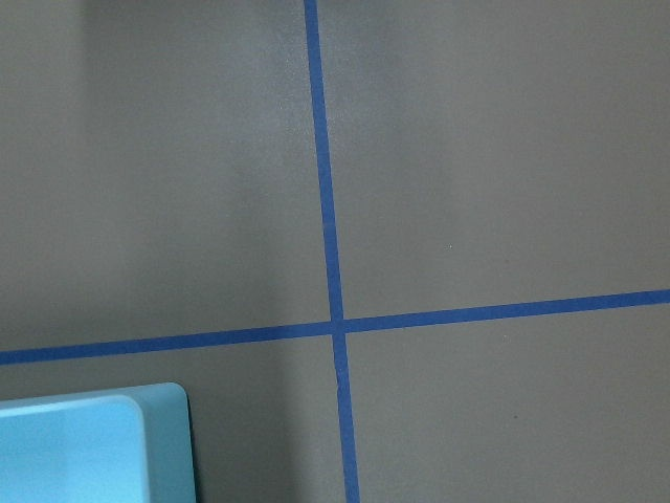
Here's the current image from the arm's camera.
What's nearer the camera in this picture, the spot at pixel [316, 401] or the spot at pixel [160, 463]?
the spot at pixel [160, 463]
From where this photo was taken, how far away is the spot at pixel [253, 333]?
about 14.8 inches
Checking: how far is the spot at pixel [253, 333] from the spot at pixel [76, 141]?
about 8.4 inches
How far back from the lens is the spot at pixel [195, 204]?
about 15.2 inches
What is the depth value of the spot at pixel [358, 163]?
about 15.3 inches
please estimate depth for the spot at pixel [195, 399]
about 14.7 inches
Tell me if the spot at pixel [76, 141] is nearer to the camera than 30 inches.
yes
